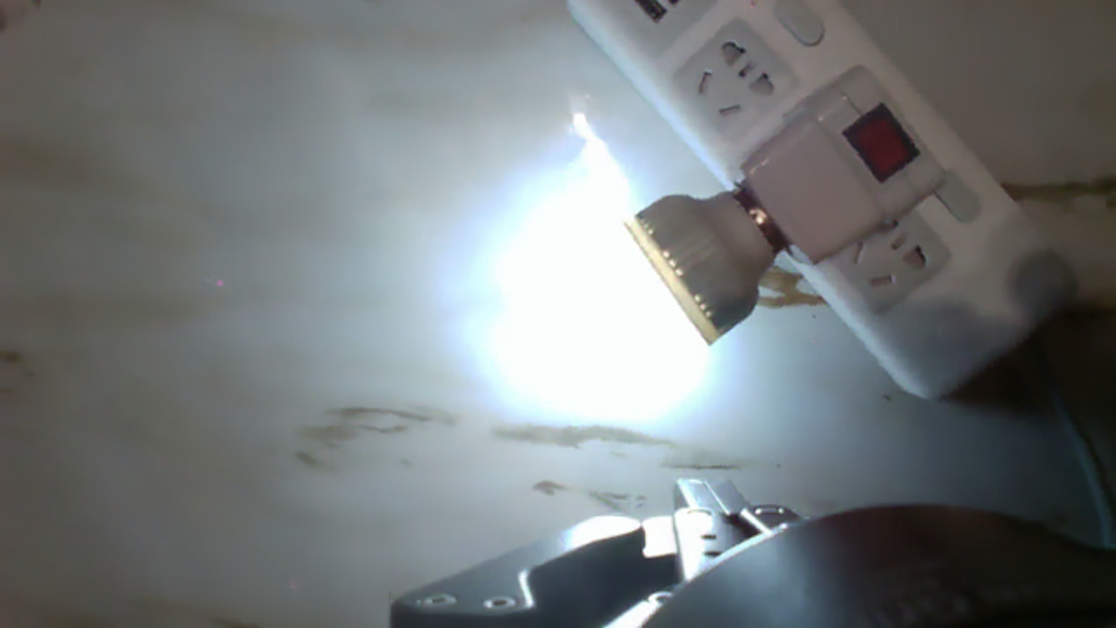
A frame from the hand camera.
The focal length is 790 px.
Q1. If you kept only the pixel columns with index below width / 2, would the socket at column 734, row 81 still be visible?
[A] no [B] yes
A1. [A]

Q2. To pass between the long white power strip and the socket without going around either, which side of the socket should the fingers skim past, right or left?
[A] left [B] right
A2. [B]

Q3. Rotate this image 180 degrees: would the socket then appear lower than the long white power strip?
[A] yes [B] no
A3. [A]

Q4. Turn the image a quarter turn anticlockwise: which of the long white power strip or the socket is then nearer the left-hand edge?
[A] the socket [B] the long white power strip
A4. [A]

